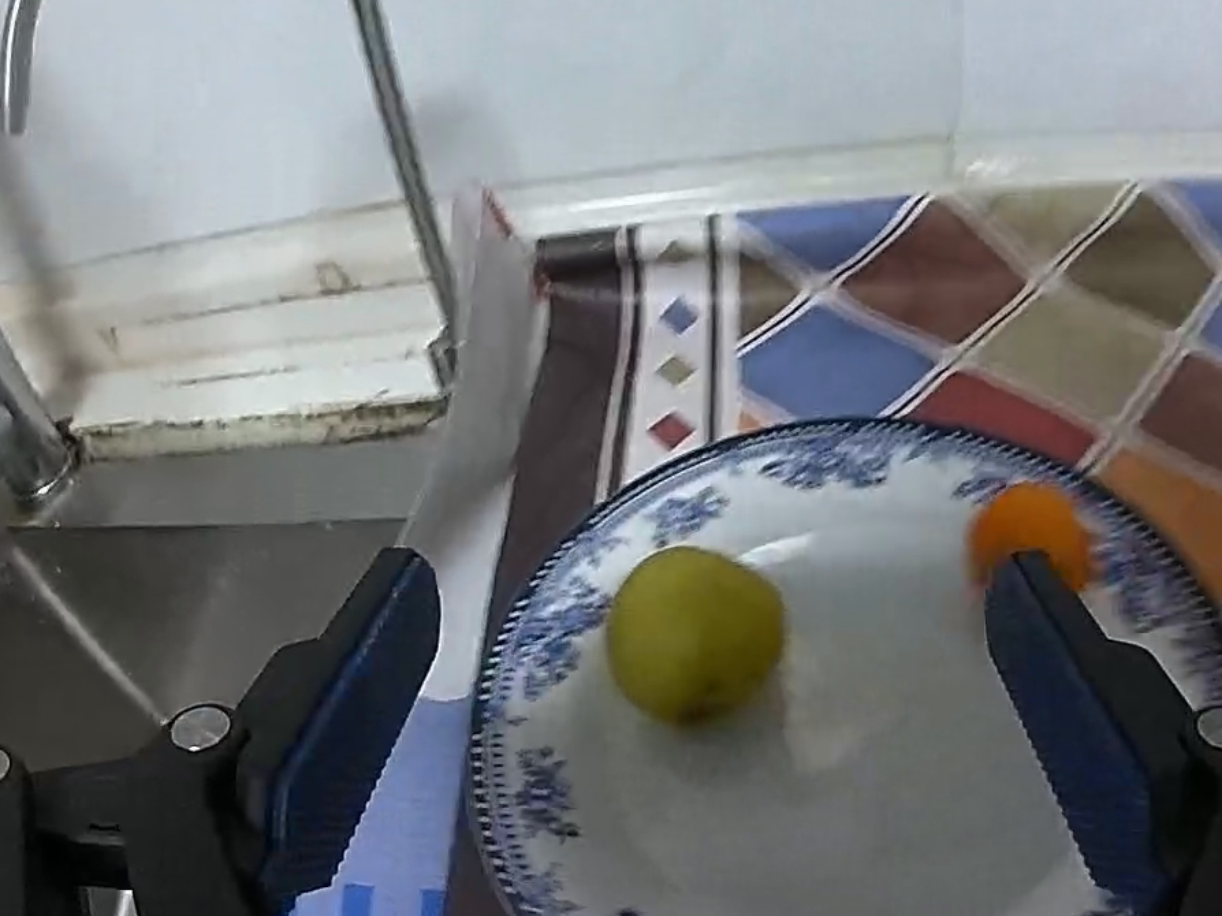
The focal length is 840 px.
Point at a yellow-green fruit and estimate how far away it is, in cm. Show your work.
Location: (695, 626)
Endpoints: (614, 598), (768, 675)
Size in pixels = √((768 − 614)² + (675 − 598)²) = 172 px
Physical size ≈ 4.4 cm
Distance = focal length × physical size ÷ size in pixels = 840 × 4.4 ÷ 172 = 21.5 cm
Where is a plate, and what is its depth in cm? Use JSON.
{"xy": [839, 886], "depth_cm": 17.5}
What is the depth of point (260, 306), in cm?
38.6
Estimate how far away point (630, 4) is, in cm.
33.2
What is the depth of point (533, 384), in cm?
34.5
